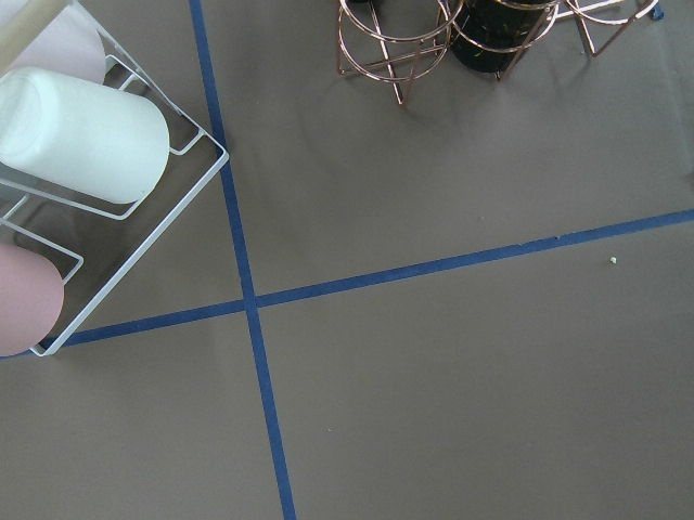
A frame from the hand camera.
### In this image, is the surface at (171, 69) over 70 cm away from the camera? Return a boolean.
false

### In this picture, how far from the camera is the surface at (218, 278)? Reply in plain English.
From where the picture was taken, the surface at (218, 278) is about 42.4 cm away.

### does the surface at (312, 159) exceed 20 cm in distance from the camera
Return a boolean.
true

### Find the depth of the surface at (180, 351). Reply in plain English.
The scene depth at the surface at (180, 351) is 41.9 cm.

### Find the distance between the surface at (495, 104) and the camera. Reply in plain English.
The surface at (495, 104) has a depth from the camera of 43.9 cm.

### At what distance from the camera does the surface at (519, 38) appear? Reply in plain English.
In this image, the depth of the surface at (519, 38) is roughly 38.6 cm.

